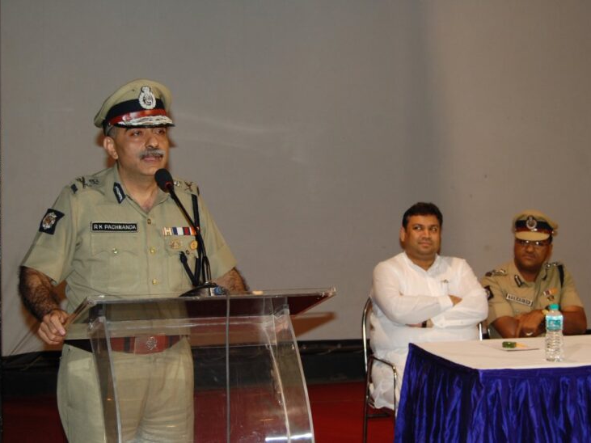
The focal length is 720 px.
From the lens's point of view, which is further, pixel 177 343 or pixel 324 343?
pixel 324 343

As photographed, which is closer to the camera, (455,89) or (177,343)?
(177,343)

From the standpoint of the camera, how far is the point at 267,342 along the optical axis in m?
2.18

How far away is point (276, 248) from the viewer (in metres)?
6.20

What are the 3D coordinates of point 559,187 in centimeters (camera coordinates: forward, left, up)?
(681, -249, 32)

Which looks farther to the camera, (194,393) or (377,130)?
(377,130)

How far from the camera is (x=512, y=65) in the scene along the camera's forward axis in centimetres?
678

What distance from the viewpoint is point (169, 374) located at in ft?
6.85

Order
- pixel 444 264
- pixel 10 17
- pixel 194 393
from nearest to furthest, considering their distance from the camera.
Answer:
pixel 194 393, pixel 444 264, pixel 10 17

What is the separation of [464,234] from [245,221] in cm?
205

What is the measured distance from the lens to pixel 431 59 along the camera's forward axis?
6622 mm

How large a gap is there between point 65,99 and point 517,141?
4.05 metres

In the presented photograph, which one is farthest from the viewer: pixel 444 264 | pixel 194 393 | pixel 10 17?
pixel 10 17

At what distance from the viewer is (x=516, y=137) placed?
677cm

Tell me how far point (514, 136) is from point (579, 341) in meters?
3.48

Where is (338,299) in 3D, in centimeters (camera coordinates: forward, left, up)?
(634, -38, -68)

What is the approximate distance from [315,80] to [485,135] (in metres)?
1.70

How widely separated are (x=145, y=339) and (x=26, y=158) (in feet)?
13.5

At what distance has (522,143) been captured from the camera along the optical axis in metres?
6.77

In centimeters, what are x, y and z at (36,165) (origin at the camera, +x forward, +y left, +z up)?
(574, 205, 45)

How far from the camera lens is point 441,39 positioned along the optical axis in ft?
21.8

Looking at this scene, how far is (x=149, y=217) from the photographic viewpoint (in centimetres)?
283

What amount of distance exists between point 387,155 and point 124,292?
412 cm
